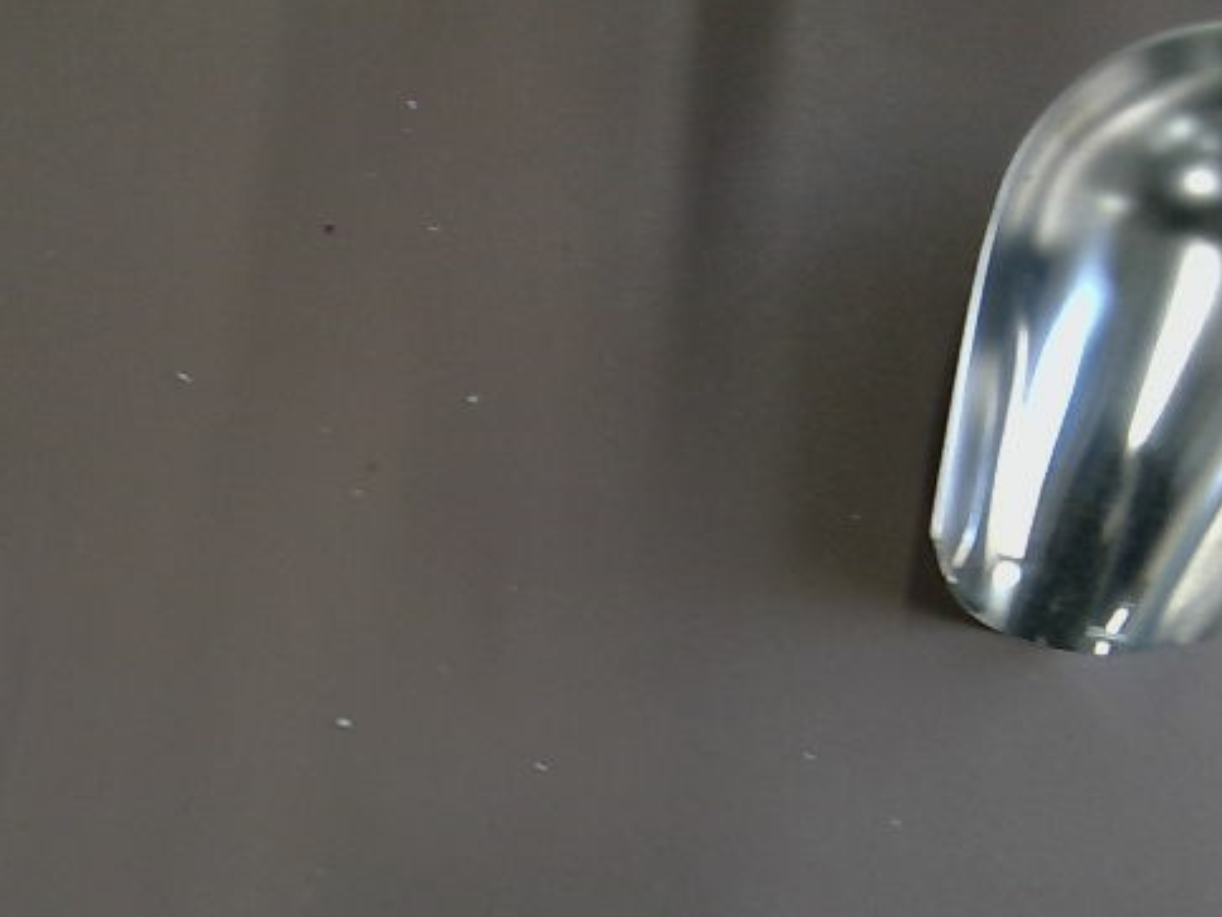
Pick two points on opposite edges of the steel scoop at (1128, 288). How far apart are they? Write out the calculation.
Physical span ≈ 14.0 cm
Edge pixels: (1128, 49), (1128, 647)
Span in pixels = 647 - 49 = 598 px
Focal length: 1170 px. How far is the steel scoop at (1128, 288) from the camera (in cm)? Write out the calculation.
Depth = focal length · physical span / span in pixels = 1170 · 14.0 / 598 = 27.4 cm
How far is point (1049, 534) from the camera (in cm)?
28.2
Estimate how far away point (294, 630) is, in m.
0.324
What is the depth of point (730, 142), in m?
0.327
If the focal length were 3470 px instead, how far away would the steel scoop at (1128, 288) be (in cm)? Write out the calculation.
Depth = focal length · physical span / span in pixels = 3470 · 14.0 / 598 = 81.2 cm
